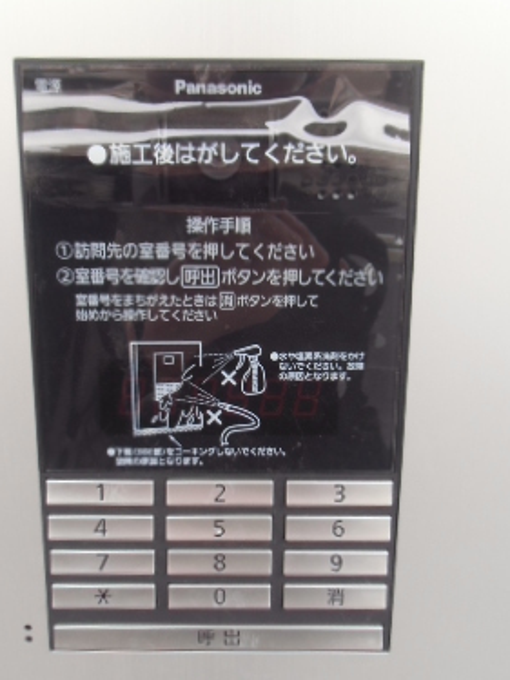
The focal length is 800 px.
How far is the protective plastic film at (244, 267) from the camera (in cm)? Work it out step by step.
Endpoints: (218, 63), (218, 473)
Actual size ≈ 14.6 cm
Size in the image = 473 − 63 = 410 px
Distance = focal length × actual size / size in the image = 800 × 14.6 / 410 = 28.5 cm
